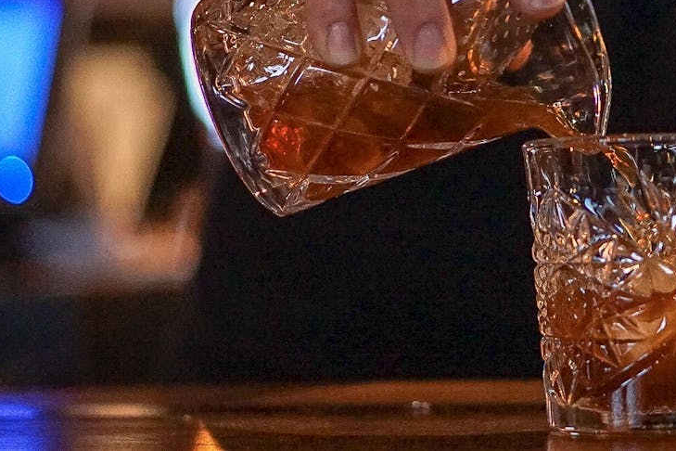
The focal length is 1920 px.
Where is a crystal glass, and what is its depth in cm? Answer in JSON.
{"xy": [381, 95], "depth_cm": 66.2}
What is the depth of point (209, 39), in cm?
69.8
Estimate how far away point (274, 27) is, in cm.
67.8
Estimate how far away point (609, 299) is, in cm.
64.8
